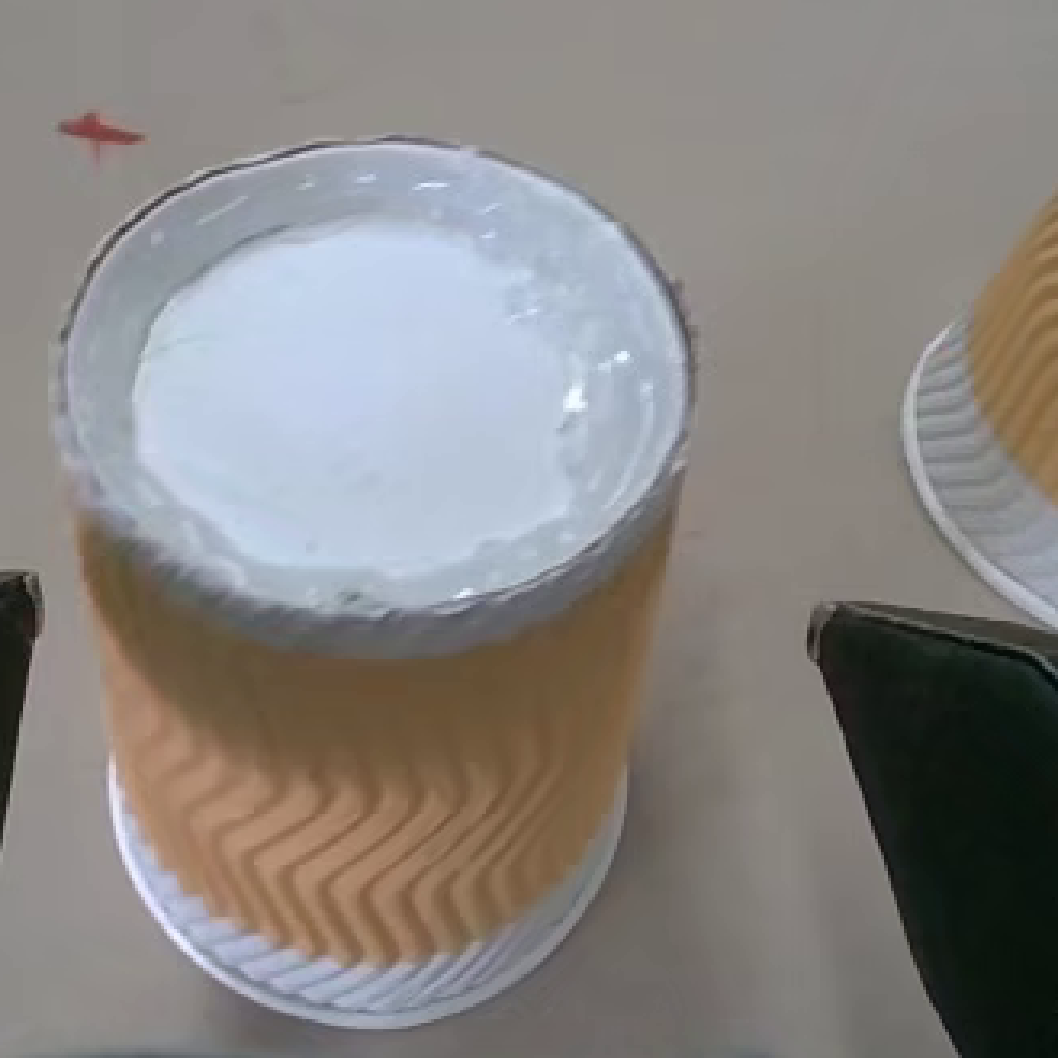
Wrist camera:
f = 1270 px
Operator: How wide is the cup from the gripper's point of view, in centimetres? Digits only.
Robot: 5.6
